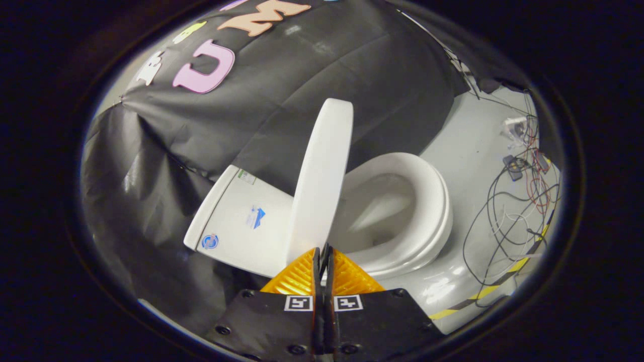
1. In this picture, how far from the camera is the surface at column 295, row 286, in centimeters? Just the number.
8
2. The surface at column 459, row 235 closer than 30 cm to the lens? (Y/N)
N
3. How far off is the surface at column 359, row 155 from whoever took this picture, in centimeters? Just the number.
74
